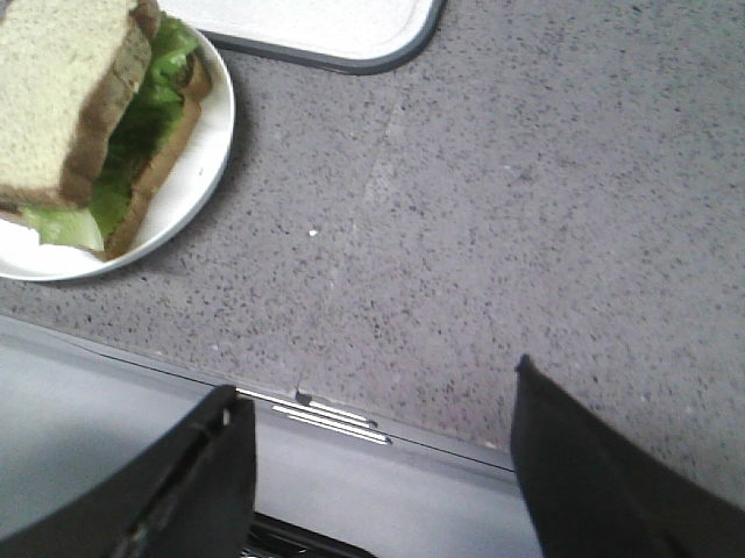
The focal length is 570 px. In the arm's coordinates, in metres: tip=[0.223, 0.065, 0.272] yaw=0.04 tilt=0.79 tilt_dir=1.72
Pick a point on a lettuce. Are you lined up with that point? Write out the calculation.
Lettuce: pixel (151, 119)
Spot straight below the gripper: (420, 479)
Offset right in the image ≈ -0.137 m
Offset up in the image ≈ 0.187 m
Image right, in the arm's axes = (cos(yaw), sin(yaw)) = (cos(0.04), sin(0.04)) = (0.999, 0.040)
Image up, in the arm's axes = (-sin(yaw), cos(yaw)) = (-0.040, 0.999)
Move = offset right × image right + offset up × image up = -0.137 × (0.999, 0.040) + 0.187 × (-0.040, 0.999) = (-0.144, 0.181) m
Goal = tip + move = (0.223, 0.065) + (-0.144, 0.181) = (0.079, 0.246) m
Length of the move = √((-0.144)² + 0.181²) = 0.231 m
Lined up (within 0.02 m)? 0.231 ≥ 0.02, so no
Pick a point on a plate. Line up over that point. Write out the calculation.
Plate: pixel (27, 260)
Spot straight below the gripper: (420, 479)
Offset right in the image ≈ -0.208 m
Offset up in the image ≈ 0.115 m
Image right, in the arm's axes = (cos(yaw), sin(yaw)) = (cos(0.04), sin(0.04)) = (0.999, 0.040)
Image up, in the arm's axes = (-sin(yaw), cos(yaw)) = (-0.040, 0.999)
Move = offset right × image right + offset up × image up = -0.208 × (0.999, 0.040) + 0.115 × (-0.040, 0.999) = (-0.212, 0.107) m
Goal = tip + move = (0.223, 0.065) + (-0.212, 0.107) = (0.011, 0.172) m
Length of the move = √((-0.212)² + 0.107²) = 0.237 m
Already lined up (within 0.02 m)? 0.237 ≥ 0.02, so no
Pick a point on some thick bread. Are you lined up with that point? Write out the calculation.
Thick bread: pixel (154, 174)
Spot straight below the gripper: (420, 479)
Offset right in the image ≈ -0.139 m
Offset up in the image ≈ 0.160 m
Image right, in the arm's axes = (cos(yaw), sin(yaw)) = (cos(0.04), sin(0.04)) = (0.999, 0.040)
Image up, in the arm's axes = (-sin(yaw), cos(yaw)) = (-0.040, 0.999)
Move = offset right × image right + offset up × image up = -0.139 × (0.999, 0.040) + 0.160 × (-0.040, 0.999) = (-0.145, 0.154) m
Goal = tip + move = (0.223, 0.065) + (-0.145, 0.154) = (0.078, 0.219) m
Length of the move = √((-0.145)² + 0.154²) = 0.212 m
Lined up (within 0.02 m)? 0.212 ≥ 0.02, so no
